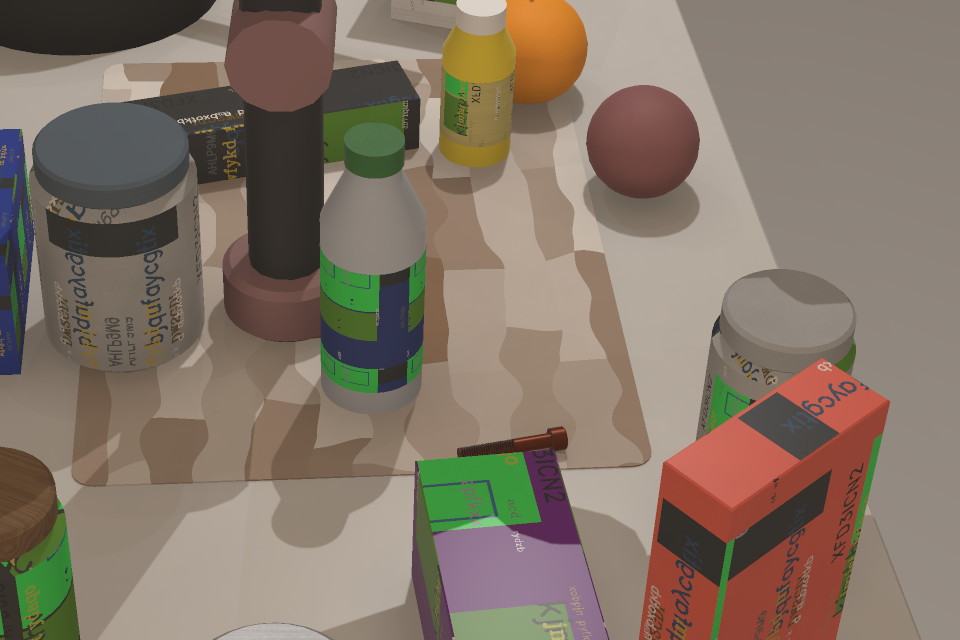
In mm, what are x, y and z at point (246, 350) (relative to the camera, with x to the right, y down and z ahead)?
(-127, 17, 1106)

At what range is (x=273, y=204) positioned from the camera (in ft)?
3.502

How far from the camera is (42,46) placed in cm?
132.7

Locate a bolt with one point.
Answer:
(520,444)

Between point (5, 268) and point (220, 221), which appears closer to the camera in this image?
point (5, 268)

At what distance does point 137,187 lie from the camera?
3.322 ft

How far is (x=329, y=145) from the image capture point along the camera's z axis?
4.062 feet

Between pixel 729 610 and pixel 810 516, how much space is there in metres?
0.052

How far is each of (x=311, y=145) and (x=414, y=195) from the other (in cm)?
7.3

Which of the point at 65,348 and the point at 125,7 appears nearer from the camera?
the point at 65,348

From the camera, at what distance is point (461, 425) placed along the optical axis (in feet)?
3.498

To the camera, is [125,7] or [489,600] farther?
[125,7]

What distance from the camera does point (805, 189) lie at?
8.942ft

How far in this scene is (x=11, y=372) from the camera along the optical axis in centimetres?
108.1

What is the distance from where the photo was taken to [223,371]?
3.581 feet

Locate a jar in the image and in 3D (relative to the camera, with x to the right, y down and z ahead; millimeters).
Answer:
[117, 236], at (-183, -42, 1023)

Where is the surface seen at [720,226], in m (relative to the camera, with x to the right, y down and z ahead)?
(0.144, -0.056, 1.215)

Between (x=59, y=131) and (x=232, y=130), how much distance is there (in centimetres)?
17.8

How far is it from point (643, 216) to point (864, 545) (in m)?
0.288
